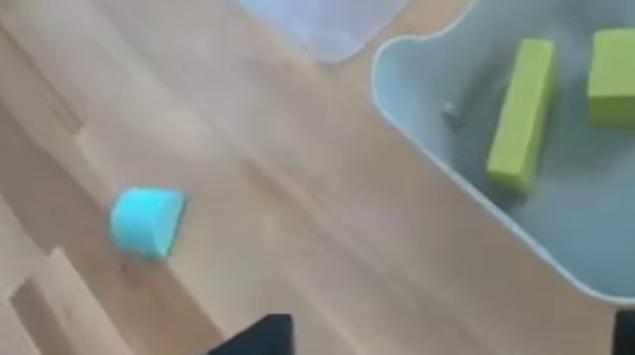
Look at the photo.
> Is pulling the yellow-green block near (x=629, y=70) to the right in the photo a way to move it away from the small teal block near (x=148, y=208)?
yes
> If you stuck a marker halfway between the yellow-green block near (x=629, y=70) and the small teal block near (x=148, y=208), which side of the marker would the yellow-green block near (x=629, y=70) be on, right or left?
right
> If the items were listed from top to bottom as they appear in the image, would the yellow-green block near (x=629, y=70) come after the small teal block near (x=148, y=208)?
no
